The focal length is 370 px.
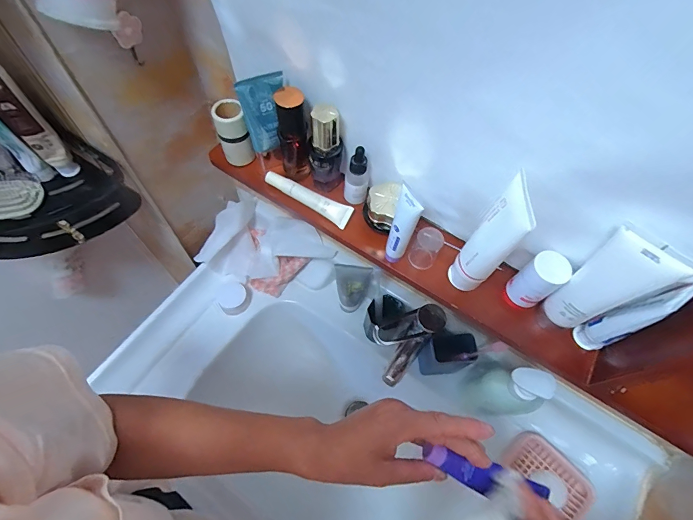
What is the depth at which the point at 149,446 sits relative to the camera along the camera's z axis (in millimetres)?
337

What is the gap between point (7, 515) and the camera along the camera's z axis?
0.661 ft

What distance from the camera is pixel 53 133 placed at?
51.0 cm

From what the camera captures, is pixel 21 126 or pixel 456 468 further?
pixel 21 126

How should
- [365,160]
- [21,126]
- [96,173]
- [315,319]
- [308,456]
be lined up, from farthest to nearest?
[315,319]
[96,173]
[21,126]
[365,160]
[308,456]

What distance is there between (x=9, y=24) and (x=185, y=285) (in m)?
0.41

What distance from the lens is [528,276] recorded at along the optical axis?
37.4 cm

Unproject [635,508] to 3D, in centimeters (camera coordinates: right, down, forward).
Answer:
(42.2, 36.2, 53.7)

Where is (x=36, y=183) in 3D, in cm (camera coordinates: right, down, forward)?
(-45.9, -11.3, 54.5)

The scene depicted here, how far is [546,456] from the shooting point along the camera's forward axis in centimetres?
59.2

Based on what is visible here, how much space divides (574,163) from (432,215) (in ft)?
0.57

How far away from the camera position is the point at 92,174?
1.877 ft

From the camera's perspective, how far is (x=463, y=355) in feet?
1.90

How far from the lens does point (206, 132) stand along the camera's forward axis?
22.85 inches

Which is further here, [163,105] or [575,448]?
[575,448]

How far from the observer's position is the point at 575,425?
61.1 cm

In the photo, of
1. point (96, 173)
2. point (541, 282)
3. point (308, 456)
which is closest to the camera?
point (308, 456)

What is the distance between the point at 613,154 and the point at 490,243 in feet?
0.38

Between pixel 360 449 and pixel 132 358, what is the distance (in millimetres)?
482

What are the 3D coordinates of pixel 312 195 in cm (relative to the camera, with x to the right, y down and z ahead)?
(-4.2, -8.0, 45.4)

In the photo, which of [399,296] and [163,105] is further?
[399,296]

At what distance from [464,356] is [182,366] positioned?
1.566ft

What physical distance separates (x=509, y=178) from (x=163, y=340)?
0.60 m
